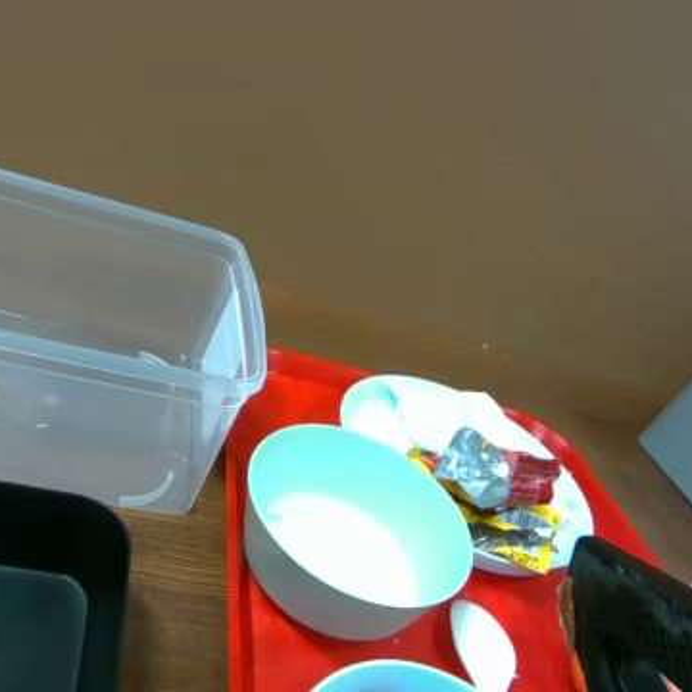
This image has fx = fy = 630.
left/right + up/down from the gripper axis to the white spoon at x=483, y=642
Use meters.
Right 0.109 meters / down 0.198 meters.
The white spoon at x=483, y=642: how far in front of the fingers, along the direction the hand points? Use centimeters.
About 14.4 centimeters.
